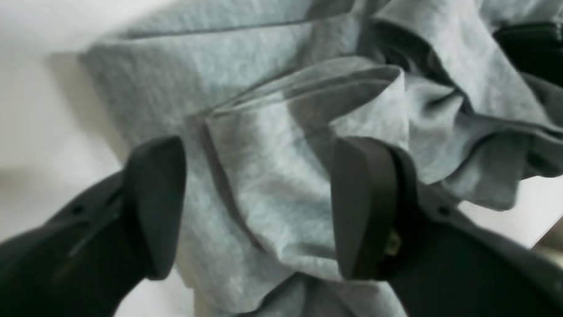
How far away from the viewer does the point at x=101, y=258 sit (centimetres)?
7 cm
What's the distance from my viewpoint to the point at x=141, y=11 (centimetres)?
14 cm
How much farther from the viewer is the point at x=554, y=69 than the point at x=485, y=40 (centimetres)?
5 cm
How far does the point at x=498, y=226 lie from the point of view of this shot (centimetres)?
31 cm
